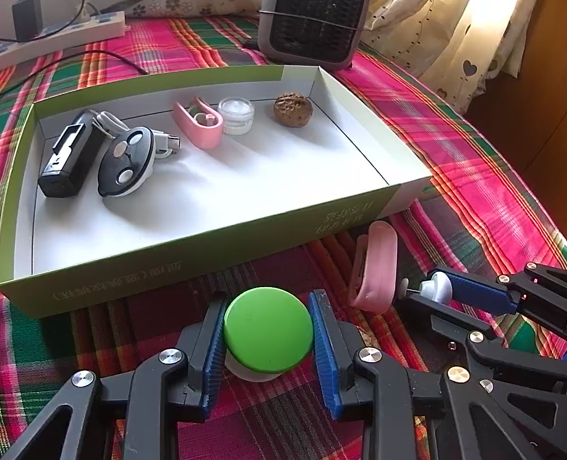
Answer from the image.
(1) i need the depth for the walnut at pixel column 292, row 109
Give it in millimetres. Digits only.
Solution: 212
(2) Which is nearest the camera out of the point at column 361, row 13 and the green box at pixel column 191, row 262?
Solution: green box at pixel column 191, row 262
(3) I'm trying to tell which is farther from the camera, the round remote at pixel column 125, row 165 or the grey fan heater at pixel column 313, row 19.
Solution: grey fan heater
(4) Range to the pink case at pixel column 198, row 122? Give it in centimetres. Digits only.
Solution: 19.5
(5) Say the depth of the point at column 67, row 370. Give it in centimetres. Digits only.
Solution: 9.5
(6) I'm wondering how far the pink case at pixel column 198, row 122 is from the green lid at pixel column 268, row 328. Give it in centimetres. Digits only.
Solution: 15.5
